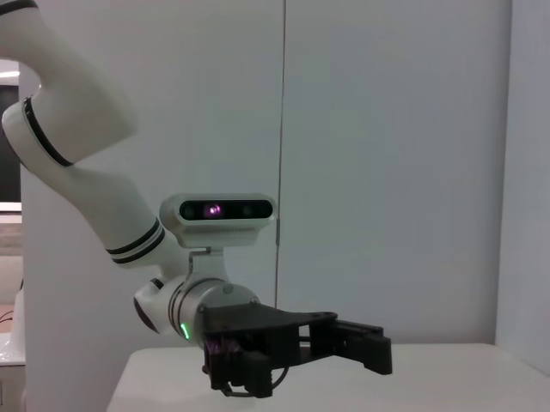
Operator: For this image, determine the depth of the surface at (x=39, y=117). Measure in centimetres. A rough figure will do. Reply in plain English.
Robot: The surface at (x=39, y=117) sits 42 cm from the camera.
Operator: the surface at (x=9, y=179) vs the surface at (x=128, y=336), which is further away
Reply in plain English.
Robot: Between the surface at (x=9, y=179) and the surface at (x=128, y=336), the greater distance from the camera belongs to the surface at (x=9, y=179).
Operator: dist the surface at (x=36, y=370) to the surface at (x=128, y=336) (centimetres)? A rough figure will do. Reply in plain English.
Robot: The distance of the surface at (x=36, y=370) from the surface at (x=128, y=336) is about 15 cm.
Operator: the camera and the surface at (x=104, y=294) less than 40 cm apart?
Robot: no
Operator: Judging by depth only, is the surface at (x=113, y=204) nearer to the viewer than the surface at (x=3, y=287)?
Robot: yes
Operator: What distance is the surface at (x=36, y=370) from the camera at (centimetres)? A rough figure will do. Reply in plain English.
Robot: The distance between the lens and the surface at (x=36, y=370) is 82 cm.
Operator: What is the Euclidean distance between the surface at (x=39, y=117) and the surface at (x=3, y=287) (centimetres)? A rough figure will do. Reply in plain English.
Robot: In the real scene, the surface at (x=39, y=117) and the surface at (x=3, y=287) are separated by 341 cm, point to point.
